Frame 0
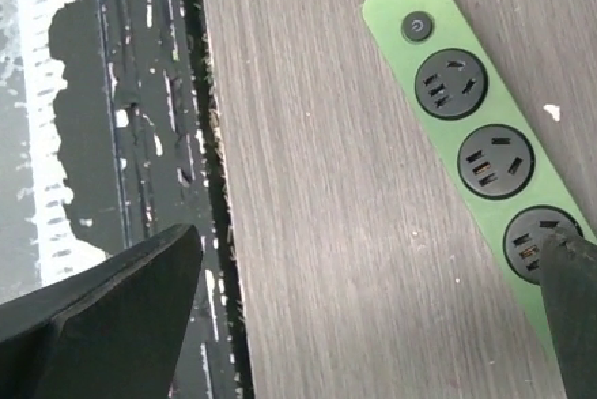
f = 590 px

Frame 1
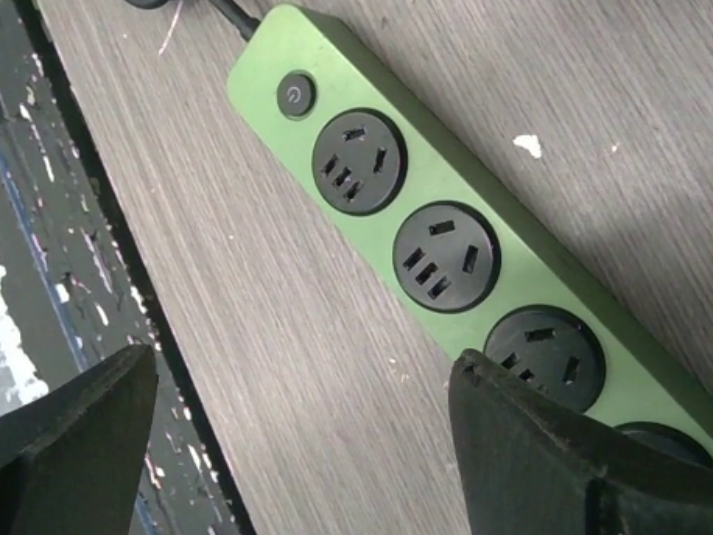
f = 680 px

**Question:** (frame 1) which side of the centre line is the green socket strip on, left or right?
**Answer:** right

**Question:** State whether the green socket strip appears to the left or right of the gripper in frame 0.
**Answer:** right

